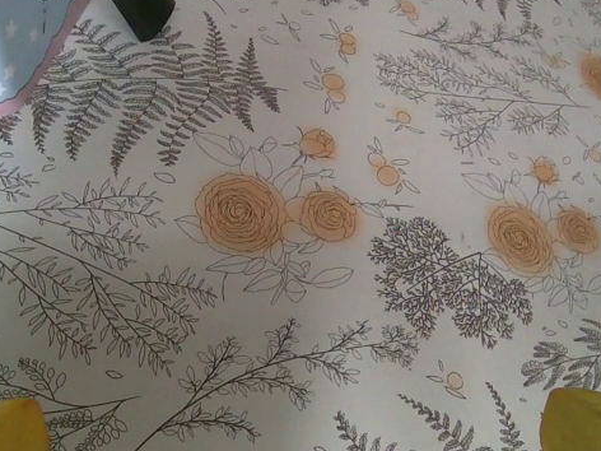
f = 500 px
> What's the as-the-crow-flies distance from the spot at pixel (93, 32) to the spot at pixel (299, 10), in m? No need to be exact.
0.12 m
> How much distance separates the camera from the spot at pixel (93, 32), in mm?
237 mm
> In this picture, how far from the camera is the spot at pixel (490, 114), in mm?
299 mm
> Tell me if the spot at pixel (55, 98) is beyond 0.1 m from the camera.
yes
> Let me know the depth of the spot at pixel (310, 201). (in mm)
231 mm
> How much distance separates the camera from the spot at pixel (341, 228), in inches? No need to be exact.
9 in
